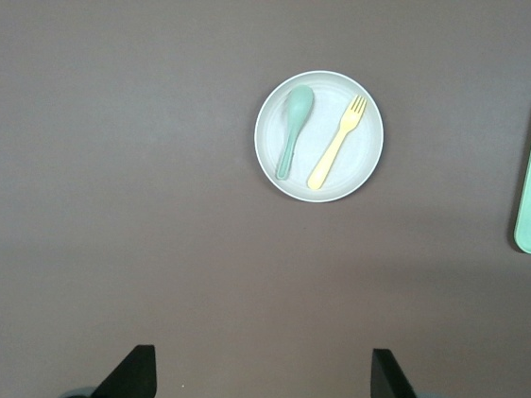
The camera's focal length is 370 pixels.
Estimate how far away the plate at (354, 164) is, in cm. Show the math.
Physical size: about 20.2 cm
Edges: (318, 71), (318, 201)
Size in the image = 201 - 71 = 130 px
Depth = focal length * physical size / size in the image = 370 * 20.2 / 130 = 57.5 cm
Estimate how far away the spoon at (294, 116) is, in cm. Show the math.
Physical size: about 14.5 cm
Edges: (276, 174), (305, 85)
Size in the image = sqrt((305 - 276)^2 + (174 - 85)^2) = 94 px
Depth = focal length * physical size / size in the image = 370 * 14.5 / 94 = 57.1 cm
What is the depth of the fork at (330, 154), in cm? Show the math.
Physical size: about 16.2 cm
Edges: (312, 189), (362, 97)
Size in the image = sqrt((362 - 312)^2 + (189 - 97)^2) = 105 px
Depth = focal length * physical size / size in the image = 370 * 16.2 / 105 = 57.1 cm
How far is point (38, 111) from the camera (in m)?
0.600
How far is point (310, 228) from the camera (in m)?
0.615
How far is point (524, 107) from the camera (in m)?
0.563
